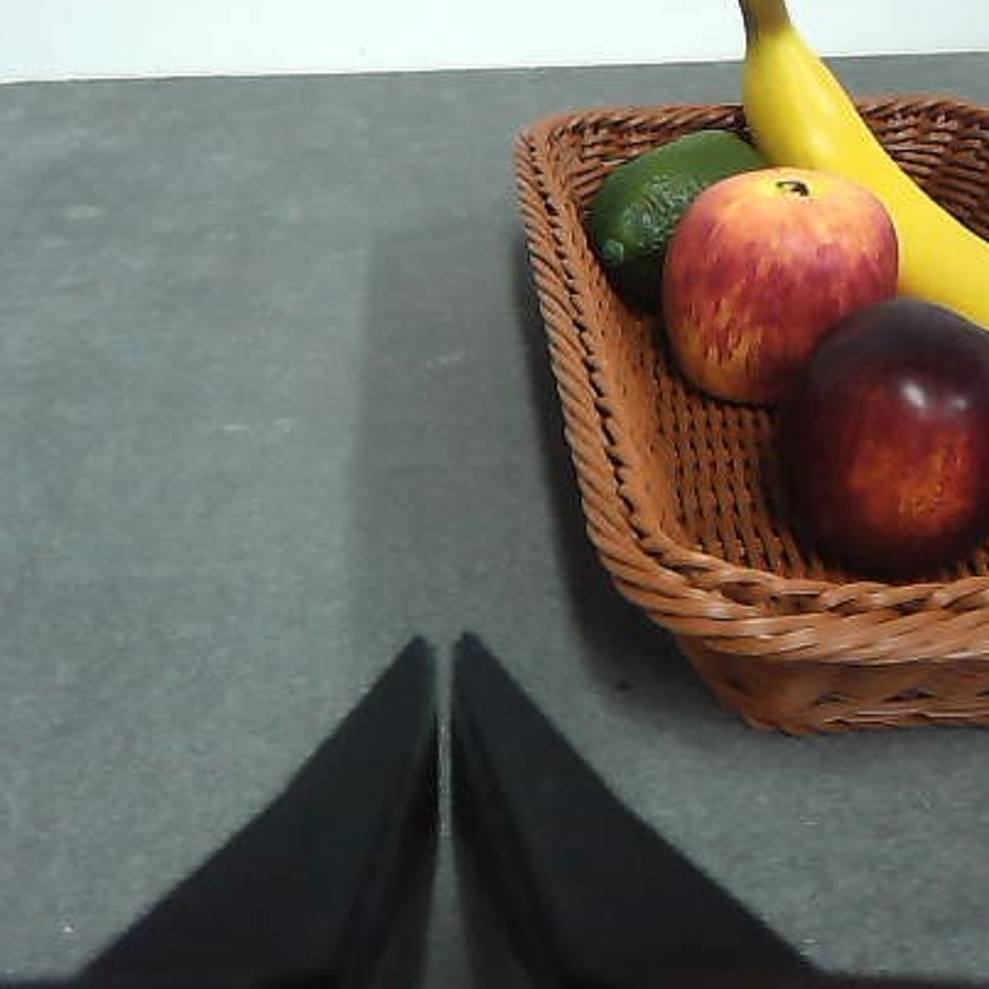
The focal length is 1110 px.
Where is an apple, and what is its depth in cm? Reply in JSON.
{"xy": [779, 251], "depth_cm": 32.2}
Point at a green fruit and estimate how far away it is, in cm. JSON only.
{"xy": [636, 209], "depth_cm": 38.9}
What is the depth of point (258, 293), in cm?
45.8
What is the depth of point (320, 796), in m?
0.088
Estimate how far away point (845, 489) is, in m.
0.276
